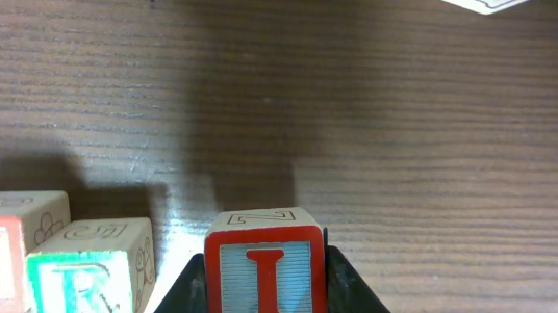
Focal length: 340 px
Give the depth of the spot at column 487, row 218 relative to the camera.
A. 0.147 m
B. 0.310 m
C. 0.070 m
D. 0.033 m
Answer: A
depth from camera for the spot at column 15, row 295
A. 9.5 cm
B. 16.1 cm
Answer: A
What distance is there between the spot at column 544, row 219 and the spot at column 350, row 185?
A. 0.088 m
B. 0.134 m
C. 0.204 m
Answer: A
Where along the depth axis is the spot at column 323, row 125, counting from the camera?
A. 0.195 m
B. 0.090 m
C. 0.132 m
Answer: C
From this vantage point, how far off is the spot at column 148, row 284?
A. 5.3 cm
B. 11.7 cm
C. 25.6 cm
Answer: B
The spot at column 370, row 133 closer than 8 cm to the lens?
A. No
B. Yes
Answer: A
